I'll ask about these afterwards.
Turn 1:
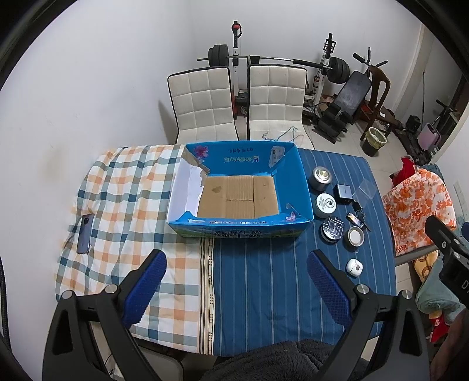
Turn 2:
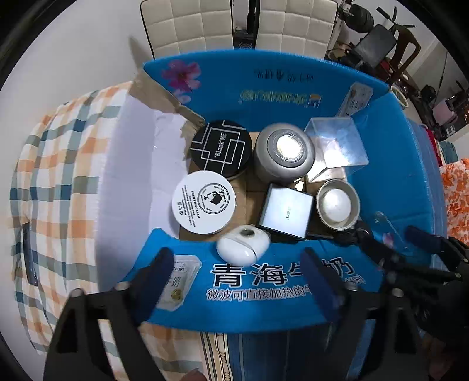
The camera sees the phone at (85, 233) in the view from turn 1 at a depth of 46.2 centimetres.
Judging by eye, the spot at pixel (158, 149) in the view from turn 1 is 63.7 centimetres from the camera.
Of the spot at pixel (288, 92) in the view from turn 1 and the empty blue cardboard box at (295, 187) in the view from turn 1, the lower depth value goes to the empty blue cardboard box at (295, 187) in the view from turn 1.
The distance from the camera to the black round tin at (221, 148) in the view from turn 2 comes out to 19.9 centimetres.
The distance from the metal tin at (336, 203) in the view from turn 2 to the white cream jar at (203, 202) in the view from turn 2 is 15.3 centimetres.
